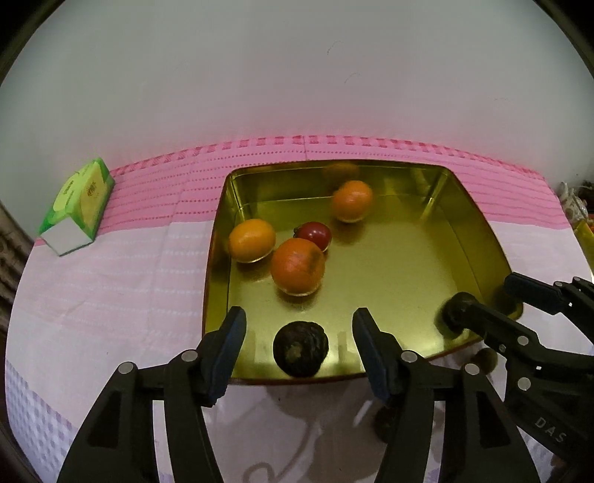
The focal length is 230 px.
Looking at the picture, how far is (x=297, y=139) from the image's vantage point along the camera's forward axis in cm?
30.2

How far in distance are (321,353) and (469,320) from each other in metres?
0.098

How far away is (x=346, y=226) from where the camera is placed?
0.720 ft

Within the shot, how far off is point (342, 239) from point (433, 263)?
9.3cm

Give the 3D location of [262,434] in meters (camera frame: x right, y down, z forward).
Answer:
(-0.026, 0.128, 0.120)

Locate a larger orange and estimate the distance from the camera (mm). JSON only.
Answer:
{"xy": [297, 266], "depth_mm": 154}

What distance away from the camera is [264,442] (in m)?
0.117

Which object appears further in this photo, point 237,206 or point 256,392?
point 237,206

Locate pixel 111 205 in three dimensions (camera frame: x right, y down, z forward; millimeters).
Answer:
(-285, -70, 256)

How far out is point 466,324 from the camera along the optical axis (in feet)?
0.375

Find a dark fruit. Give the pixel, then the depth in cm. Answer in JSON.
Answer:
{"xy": [300, 347], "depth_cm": 13.2}

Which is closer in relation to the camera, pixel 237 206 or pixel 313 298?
pixel 313 298

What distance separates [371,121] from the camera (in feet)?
0.944

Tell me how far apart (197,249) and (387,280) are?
7.03 inches

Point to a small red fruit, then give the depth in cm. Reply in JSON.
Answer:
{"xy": [314, 234], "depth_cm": 18.5}

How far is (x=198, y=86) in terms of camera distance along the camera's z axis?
23.2 centimetres

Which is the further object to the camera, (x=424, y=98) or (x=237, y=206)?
(x=424, y=98)

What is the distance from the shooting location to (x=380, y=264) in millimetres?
196

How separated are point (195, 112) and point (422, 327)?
380 mm

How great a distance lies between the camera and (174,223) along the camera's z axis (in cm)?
22.6
